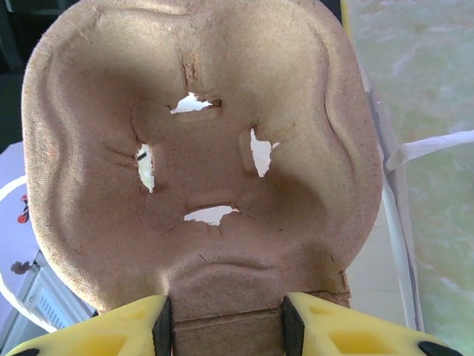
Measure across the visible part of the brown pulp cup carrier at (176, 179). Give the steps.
Actual size ≈ 9.5 cm
Opposite edges: (28, 179), (382, 179)
Size in the image = 382 − 28 = 354 px
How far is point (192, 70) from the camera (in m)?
0.103
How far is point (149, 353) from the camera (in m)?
0.068
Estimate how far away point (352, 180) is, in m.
0.092
